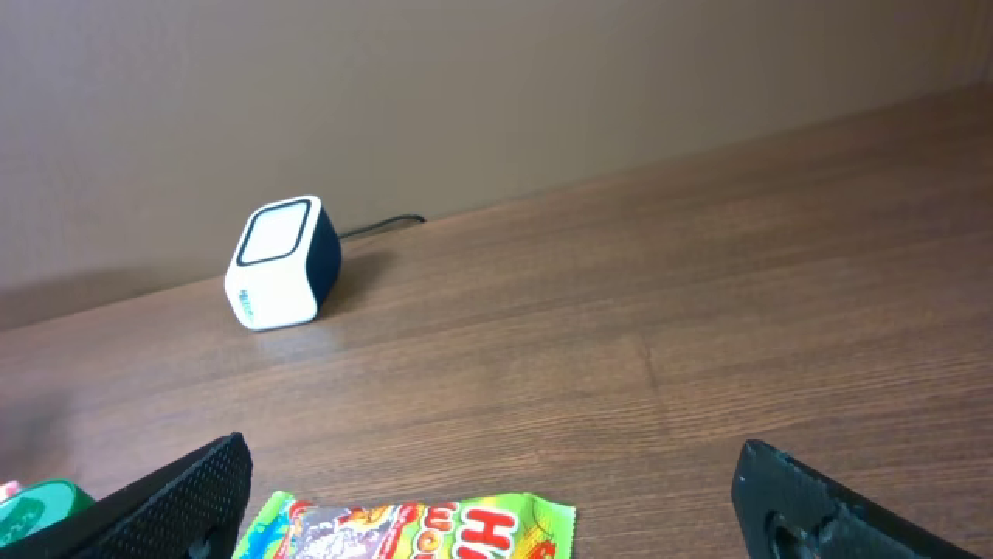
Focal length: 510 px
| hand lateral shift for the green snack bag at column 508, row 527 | 0.7 cm to the right |
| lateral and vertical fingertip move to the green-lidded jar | 21.3 cm to the left and 12.7 cm down |
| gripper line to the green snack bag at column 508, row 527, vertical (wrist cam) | 13.3 cm down |
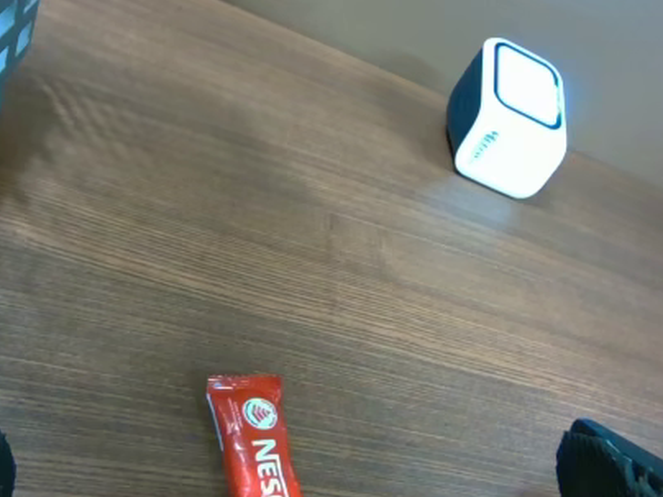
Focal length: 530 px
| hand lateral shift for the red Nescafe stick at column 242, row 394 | 1.9 cm to the left |
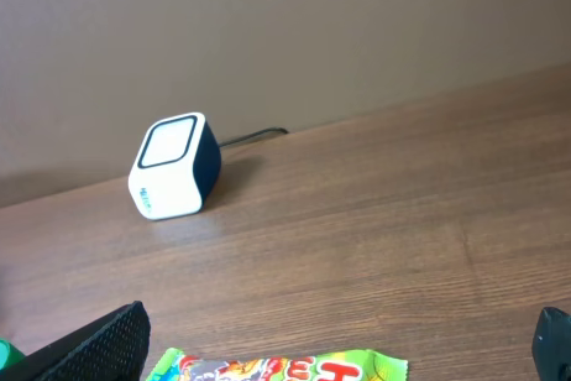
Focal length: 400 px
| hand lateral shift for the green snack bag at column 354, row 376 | 0.7 cm to the right |
